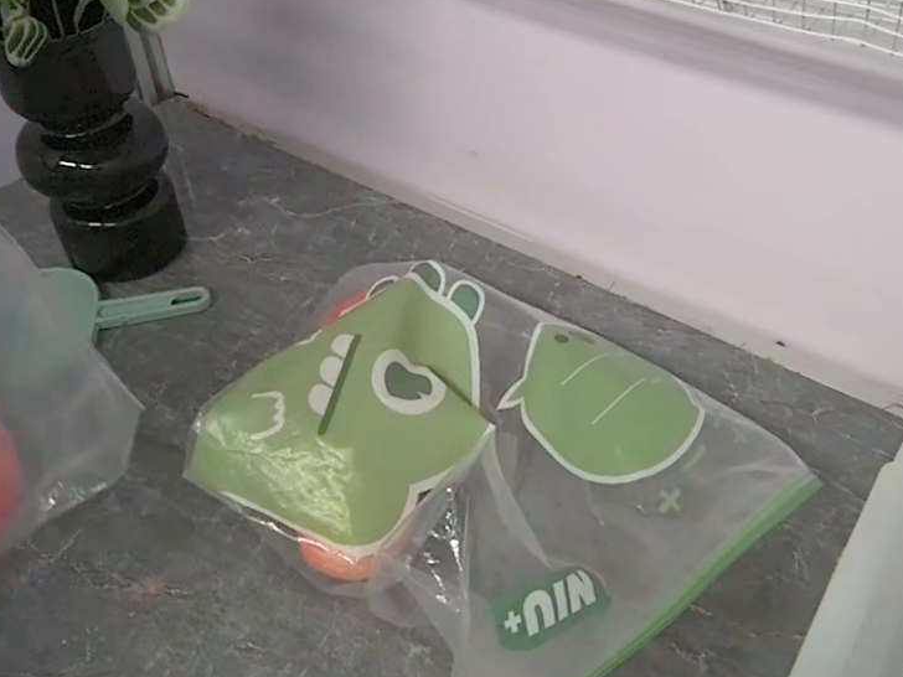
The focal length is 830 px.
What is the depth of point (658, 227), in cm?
63.0
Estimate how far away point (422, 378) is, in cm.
46.8
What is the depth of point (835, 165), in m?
0.532
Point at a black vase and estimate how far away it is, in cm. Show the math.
Pixel: (96, 135)
Edge pixels: (48, 41), (141, 275)
Apparent size = √((141 − 48)² + (275 − 41)²) = 252 px
Physical size ≈ 17.6 cm
Depth = focal length × physical size ÷ apparent size = 830 × 17.6 ÷ 252 = 58.0 cm
